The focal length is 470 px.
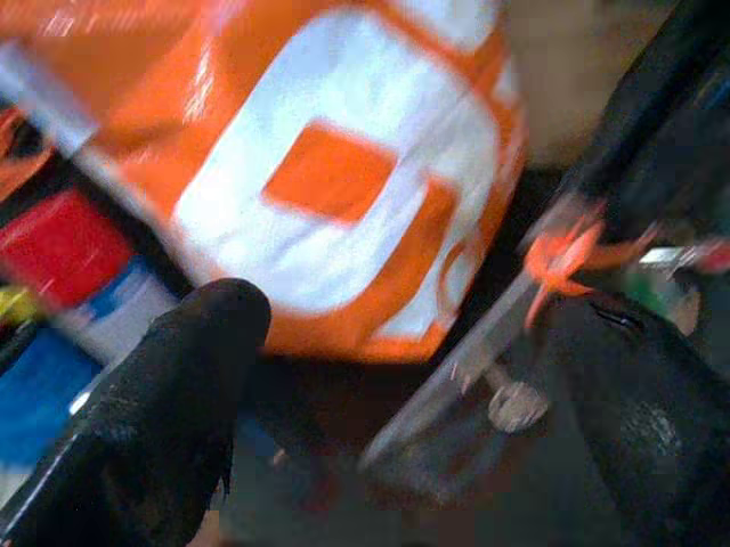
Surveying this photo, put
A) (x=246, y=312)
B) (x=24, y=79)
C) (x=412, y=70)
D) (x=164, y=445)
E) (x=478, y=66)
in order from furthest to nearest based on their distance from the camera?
(x=478, y=66) > (x=412, y=70) > (x=24, y=79) > (x=246, y=312) > (x=164, y=445)

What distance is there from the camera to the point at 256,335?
0.093 meters

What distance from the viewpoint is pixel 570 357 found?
90 millimetres

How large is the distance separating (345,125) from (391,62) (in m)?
0.050

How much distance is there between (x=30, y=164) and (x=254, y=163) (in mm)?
194

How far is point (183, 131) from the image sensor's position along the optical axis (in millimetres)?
228

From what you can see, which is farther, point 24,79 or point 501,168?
point 501,168

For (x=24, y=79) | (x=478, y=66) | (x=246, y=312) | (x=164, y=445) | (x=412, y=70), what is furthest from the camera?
(x=478, y=66)

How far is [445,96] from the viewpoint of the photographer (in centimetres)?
29.6

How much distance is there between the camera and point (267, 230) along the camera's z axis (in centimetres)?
25.5

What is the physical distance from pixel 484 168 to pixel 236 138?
0.187 meters

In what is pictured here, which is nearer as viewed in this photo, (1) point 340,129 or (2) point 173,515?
(2) point 173,515

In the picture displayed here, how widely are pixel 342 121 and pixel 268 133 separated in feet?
0.139

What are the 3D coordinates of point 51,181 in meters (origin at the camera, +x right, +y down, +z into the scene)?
(-0.229, -0.069, 0.329)

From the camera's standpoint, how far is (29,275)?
27.7 cm

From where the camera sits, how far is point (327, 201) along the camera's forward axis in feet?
0.846

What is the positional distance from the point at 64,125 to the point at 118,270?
0.340 ft

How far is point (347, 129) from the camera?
254mm

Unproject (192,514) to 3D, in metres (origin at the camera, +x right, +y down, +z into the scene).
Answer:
(-0.026, 0.035, 0.067)

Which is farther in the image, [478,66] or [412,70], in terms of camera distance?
[478,66]

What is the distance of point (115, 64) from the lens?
215 millimetres

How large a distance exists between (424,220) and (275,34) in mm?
138

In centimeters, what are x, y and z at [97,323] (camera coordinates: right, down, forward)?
(-17.9, 3.1, 30.2)
